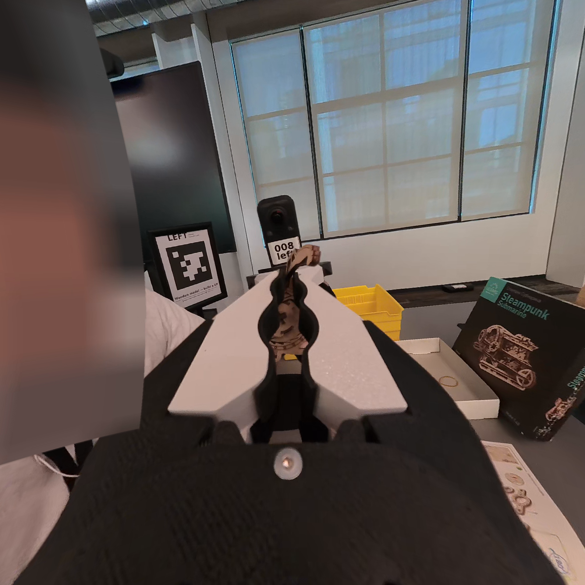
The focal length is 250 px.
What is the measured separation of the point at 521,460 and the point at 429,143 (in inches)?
124.03

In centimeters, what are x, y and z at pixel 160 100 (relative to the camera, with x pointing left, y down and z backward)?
(70.0, -101.4, -129.8)

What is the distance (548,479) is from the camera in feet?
0.915

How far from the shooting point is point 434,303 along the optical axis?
2548mm

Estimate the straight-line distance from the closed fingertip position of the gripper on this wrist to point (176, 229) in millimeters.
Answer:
830

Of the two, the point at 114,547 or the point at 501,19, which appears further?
the point at 501,19

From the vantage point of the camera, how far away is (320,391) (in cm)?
6.9

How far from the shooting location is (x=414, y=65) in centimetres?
243.4

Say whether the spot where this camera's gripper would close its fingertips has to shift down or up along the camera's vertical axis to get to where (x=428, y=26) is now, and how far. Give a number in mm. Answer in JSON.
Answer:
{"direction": "up", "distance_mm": 2524}

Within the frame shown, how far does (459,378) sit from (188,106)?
165.8cm

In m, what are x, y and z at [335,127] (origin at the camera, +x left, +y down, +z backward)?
(-0.458, -1.776, -2.647)

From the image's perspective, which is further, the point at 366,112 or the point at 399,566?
the point at 366,112

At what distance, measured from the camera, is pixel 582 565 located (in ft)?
0.670

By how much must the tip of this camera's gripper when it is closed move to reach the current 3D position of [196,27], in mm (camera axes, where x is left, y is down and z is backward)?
(820, -2250, -1944)

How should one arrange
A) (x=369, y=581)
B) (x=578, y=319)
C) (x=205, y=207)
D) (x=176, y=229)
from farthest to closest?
1. (x=205, y=207)
2. (x=176, y=229)
3. (x=578, y=319)
4. (x=369, y=581)

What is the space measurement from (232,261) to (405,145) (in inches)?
88.89

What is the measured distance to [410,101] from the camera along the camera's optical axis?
2.521 meters

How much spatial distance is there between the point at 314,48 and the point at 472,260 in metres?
2.802

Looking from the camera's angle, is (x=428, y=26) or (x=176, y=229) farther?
(x=428, y=26)

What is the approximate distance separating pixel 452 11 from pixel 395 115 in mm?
917

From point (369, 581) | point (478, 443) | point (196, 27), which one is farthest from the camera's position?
point (196, 27)

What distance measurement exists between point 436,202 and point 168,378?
10.886ft

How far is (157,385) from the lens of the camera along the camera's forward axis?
0.071 m

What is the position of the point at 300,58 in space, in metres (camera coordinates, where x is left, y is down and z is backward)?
(-0.082, -2.373, -2.484)

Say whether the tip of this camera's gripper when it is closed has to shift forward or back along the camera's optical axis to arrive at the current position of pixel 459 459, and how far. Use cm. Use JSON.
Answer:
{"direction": "back", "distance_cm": 9.9}

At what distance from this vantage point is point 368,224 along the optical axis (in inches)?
113.87

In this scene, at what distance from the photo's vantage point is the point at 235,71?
8.369 ft
